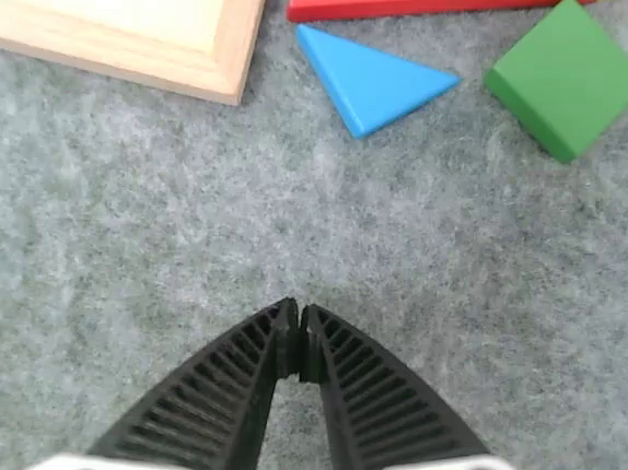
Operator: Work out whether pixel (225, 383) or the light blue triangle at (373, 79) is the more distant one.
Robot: Looks like the light blue triangle at (373, 79).
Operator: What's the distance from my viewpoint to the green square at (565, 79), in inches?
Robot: About 5.5 in.
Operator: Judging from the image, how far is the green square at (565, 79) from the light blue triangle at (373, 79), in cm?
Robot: It comes to 5.5 cm.
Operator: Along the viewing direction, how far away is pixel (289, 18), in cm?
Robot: About 14.1 cm from the camera.
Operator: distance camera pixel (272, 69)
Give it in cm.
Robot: Roughly 14.3 cm from the viewpoint.
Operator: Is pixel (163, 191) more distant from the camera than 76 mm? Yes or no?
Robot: yes
